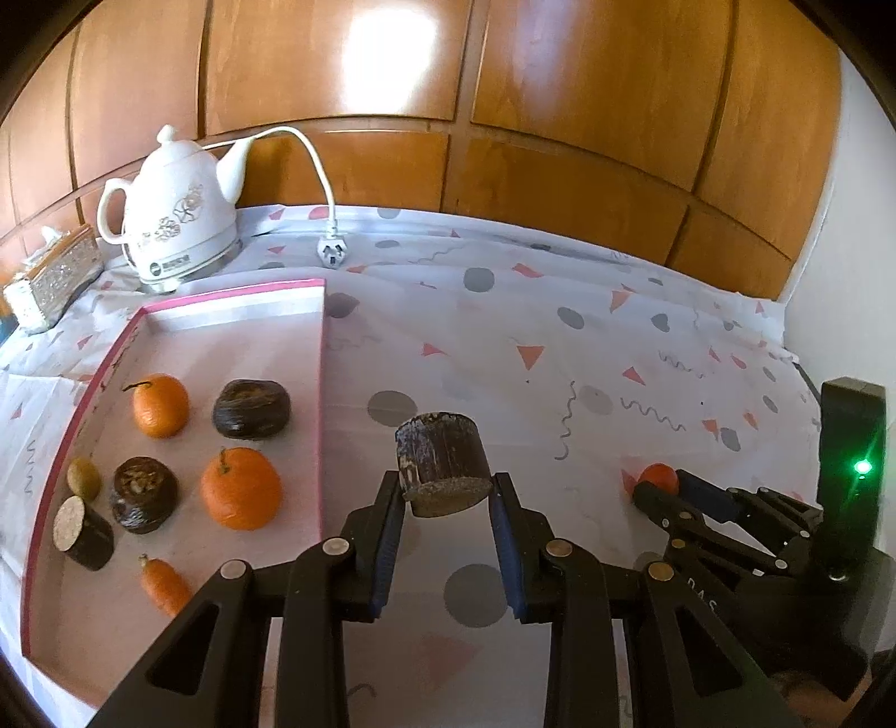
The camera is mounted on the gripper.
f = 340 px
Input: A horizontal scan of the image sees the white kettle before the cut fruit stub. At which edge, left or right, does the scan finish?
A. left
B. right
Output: B. right
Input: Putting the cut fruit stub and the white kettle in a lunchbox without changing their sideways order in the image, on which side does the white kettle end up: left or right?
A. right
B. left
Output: B. left
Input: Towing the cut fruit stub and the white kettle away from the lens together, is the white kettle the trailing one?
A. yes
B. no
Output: B. no
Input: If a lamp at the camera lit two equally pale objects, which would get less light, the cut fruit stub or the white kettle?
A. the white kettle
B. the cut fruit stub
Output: A. the white kettle
